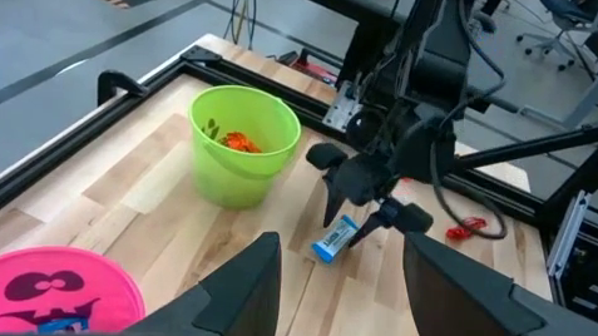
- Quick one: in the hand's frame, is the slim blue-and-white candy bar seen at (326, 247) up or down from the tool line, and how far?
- 21.4 centimetres down.
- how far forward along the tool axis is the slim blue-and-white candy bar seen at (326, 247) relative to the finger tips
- Around 37.7 centimetres.
